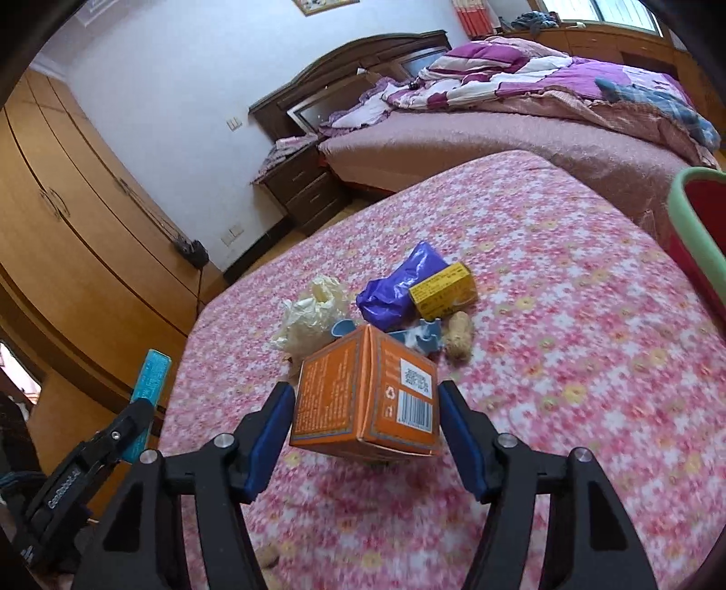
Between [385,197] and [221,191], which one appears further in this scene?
[221,191]

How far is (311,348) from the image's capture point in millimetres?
204

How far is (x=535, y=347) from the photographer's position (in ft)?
0.458

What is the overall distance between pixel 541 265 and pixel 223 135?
6.822 feet

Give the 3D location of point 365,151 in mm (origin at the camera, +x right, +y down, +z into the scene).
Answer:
(7, -770, 1153)

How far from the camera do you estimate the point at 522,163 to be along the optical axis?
0.253 m

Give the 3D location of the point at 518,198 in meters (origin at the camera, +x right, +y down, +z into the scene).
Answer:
(0.149, -0.113, 0.223)

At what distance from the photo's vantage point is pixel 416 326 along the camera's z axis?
19.3cm

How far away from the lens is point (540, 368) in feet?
0.428

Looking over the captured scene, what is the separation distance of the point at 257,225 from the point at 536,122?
1.878 meters

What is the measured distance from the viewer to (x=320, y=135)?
158.2 cm

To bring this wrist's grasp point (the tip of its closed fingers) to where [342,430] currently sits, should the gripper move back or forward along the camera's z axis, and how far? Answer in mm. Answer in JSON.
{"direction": "back", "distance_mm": 41}

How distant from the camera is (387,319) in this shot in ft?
0.624

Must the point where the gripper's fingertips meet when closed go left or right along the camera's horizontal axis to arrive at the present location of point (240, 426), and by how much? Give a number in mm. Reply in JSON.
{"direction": "left", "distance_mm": 44}

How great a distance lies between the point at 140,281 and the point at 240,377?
2.862ft

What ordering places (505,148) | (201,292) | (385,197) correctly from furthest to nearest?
(385,197), (201,292), (505,148)

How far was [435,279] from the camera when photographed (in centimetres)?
17.6

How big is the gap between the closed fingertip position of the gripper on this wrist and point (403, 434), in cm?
3.9

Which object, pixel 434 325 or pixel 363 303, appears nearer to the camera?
pixel 434 325

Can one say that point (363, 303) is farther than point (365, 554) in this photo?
Yes

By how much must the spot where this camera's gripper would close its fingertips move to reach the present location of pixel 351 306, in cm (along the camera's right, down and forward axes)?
(-1.2, -4.4, 11.1)

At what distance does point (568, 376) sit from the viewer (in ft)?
0.388

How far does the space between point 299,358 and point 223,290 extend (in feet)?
5.621

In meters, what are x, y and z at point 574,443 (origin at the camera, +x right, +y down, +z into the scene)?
(0.103, 0.063, 0.097)

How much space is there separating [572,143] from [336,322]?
2.194 feet

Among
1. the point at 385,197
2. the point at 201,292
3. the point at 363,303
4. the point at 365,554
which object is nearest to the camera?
the point at 365,554

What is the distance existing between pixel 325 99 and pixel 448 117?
1.222 metres
